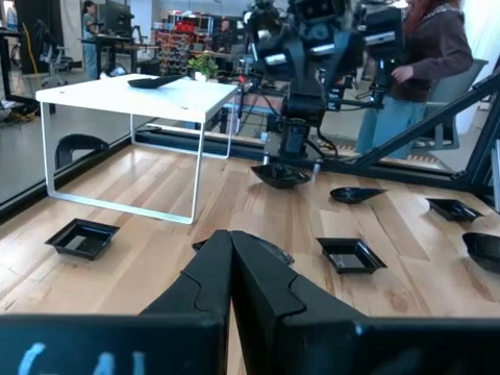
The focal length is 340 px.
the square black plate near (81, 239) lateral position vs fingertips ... 158 mm to the left
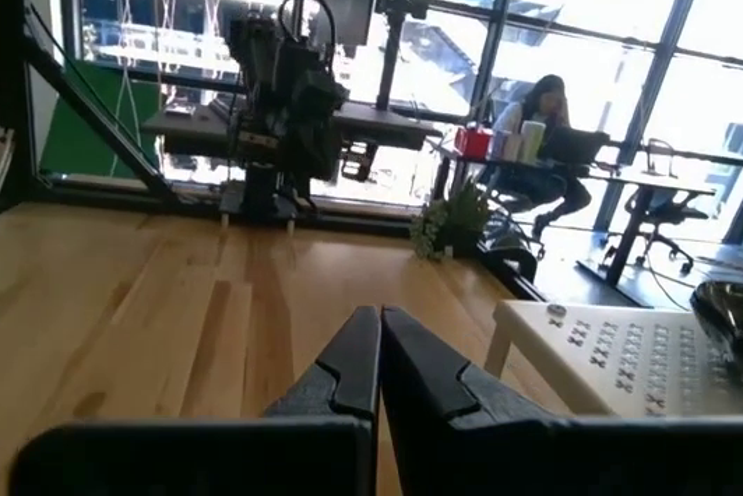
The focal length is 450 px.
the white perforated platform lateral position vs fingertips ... 122 mm to the right
